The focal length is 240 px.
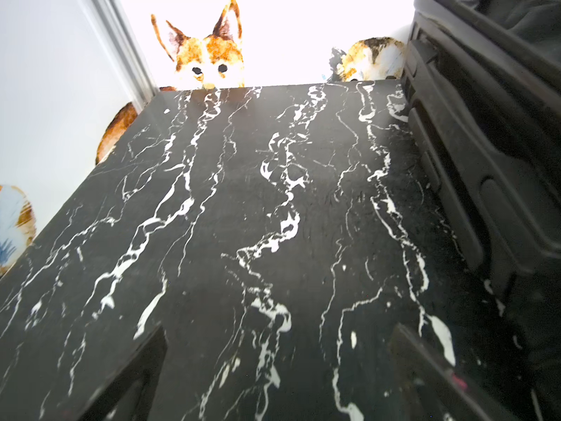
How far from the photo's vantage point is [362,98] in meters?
0.33

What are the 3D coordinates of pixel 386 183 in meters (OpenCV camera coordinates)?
(0.102, -0.025, 0.228)

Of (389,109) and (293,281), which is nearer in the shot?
(293,281)

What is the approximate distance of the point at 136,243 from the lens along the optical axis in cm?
21.1

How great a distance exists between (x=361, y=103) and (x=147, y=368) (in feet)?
1.12

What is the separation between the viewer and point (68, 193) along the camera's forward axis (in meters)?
0.31

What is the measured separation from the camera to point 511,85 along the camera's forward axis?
0.12 m

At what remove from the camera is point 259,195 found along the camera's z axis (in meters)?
0.23

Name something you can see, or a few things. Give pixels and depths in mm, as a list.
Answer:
- shell [518,164]: 110 mm

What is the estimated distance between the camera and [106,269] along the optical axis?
19.7 centimetres

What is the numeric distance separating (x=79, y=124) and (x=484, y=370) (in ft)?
1.59

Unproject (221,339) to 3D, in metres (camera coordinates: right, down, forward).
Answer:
(-0.039, 0.080, 0.157)

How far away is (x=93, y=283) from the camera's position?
19.1cm

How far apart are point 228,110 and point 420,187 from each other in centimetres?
26.7

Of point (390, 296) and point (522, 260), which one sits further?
point (390, 296)

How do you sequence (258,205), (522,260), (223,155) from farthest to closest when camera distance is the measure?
(223,155) > (258,205) > (522,260)

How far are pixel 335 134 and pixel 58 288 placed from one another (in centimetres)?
30.0

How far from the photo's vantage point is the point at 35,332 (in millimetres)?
170
